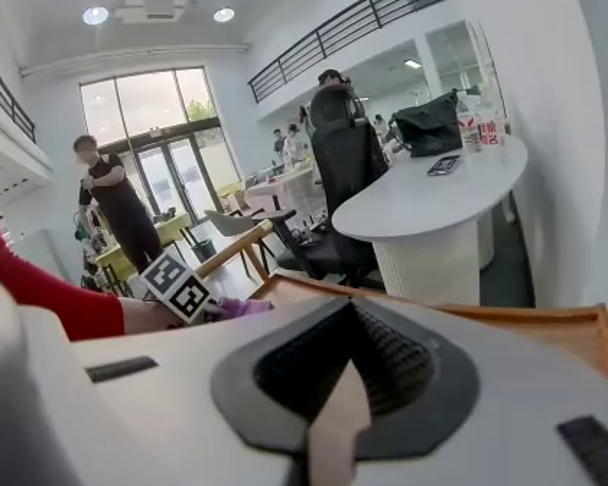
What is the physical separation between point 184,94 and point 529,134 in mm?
5958

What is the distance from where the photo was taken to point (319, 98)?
0.660 metres

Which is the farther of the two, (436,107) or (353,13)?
(353,13)

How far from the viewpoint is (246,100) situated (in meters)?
4.837

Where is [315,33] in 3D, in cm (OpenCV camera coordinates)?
(0.6, -404.9, 306.8)

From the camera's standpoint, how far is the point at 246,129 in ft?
16.569

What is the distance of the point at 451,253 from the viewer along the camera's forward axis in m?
0.395

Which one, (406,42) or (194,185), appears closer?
(406,42)

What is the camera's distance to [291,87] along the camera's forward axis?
4.104m

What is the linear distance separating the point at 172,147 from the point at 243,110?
1.937m

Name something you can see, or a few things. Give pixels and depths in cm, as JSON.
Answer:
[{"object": "white round table", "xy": [431, 191], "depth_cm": 44.3}]

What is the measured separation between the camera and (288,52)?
11.965ft

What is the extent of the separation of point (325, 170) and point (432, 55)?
11.215ft

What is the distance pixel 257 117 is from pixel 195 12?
2.921m

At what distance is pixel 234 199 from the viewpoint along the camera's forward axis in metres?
4.789

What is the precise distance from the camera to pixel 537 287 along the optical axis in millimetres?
544

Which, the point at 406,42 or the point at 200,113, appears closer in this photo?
the point at 406,42

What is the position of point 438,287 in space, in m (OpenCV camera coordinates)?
(0.294, 0.115, 0.440)
